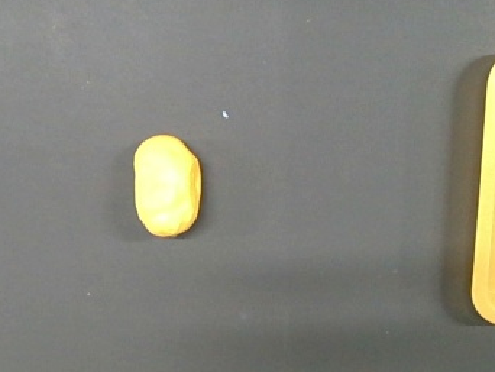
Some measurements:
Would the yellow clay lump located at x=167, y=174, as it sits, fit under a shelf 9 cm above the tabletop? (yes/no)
Yes
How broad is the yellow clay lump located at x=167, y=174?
6.0 cm
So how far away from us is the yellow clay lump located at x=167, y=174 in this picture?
50.7 cm
